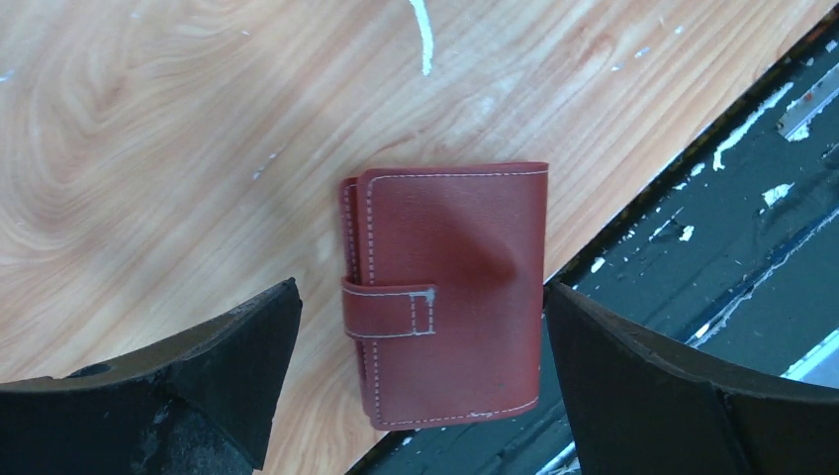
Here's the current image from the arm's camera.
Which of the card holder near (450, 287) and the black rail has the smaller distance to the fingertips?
card holder
